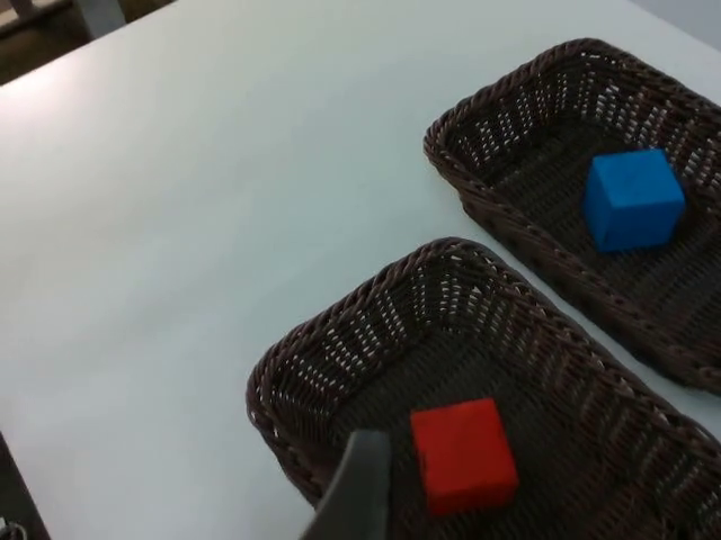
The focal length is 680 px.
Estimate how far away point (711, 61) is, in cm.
64.3
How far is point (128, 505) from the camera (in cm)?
45.1
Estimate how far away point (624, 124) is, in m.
0.56
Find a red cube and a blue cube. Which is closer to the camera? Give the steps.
Red cube: pixel (462, 456), depth ≈ 38.5 cm
Blue cube: pixel (633, 199), depth ≈ 46.8 cm
Comparison: 38.5 < 46.8
Answer: red cube
